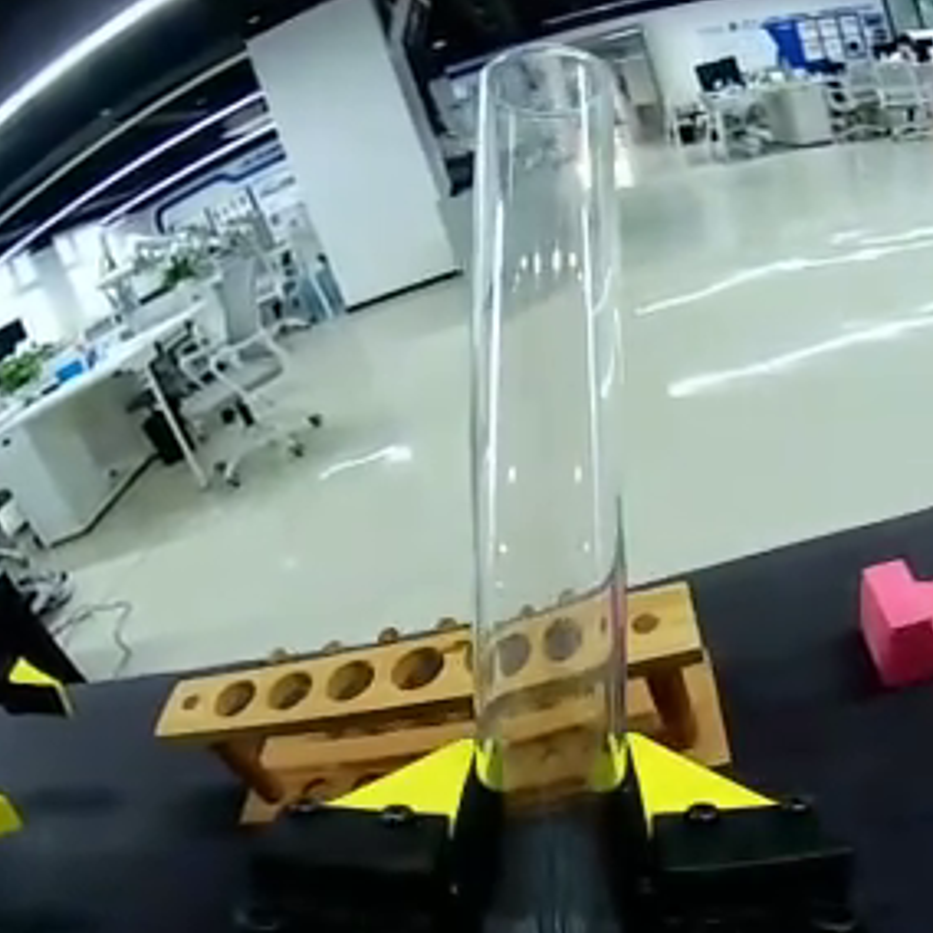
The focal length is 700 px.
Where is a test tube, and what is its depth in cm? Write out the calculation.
Pixel: (553, 589)
Opposite edges: (477, 625), (622, 625)
Span in the image = 622 − 477 = 145 px
Actual span ≈ 2.0 cm
Depth = focal length × actual span / span in the image = 700 × 2.0 / 145 = 9.7 cm
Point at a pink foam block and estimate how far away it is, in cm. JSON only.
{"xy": [924, 629], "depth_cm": 25.9}
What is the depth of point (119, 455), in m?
3.466
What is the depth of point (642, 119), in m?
5.845
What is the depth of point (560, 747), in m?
0.092
